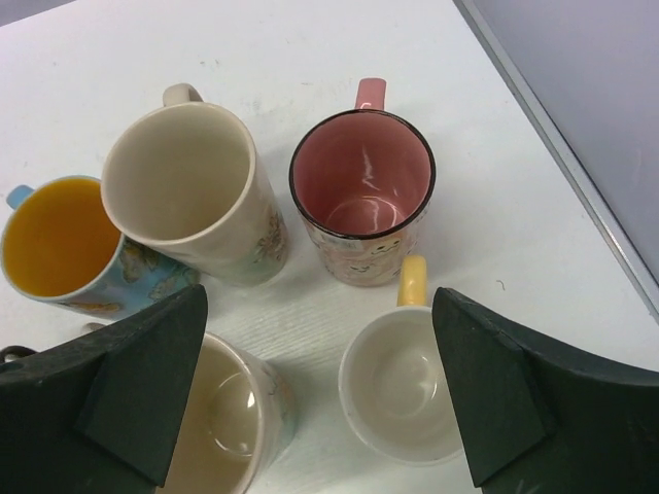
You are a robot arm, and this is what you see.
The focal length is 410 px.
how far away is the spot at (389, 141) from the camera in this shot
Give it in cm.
about 26.2 cm
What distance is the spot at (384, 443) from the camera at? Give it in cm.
about 20.8 cm
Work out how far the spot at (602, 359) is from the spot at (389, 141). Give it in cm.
about 20.2 cm
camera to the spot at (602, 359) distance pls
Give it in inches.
about 3.3 in
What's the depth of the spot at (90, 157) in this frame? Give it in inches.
about 15.9 in
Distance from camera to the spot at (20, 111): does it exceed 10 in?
yes
